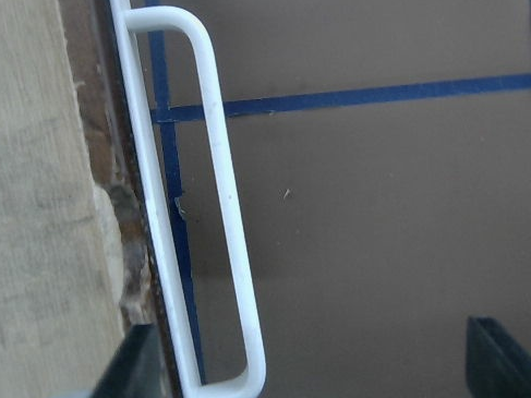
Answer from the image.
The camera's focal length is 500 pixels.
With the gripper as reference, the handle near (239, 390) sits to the left.
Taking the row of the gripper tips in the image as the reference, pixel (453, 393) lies below it.
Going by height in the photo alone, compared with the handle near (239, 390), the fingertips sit higher.
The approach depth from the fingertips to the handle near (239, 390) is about 4 centimeters.
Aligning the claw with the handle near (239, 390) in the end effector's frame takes 3 centimeters to the left and 4 centimeters down.
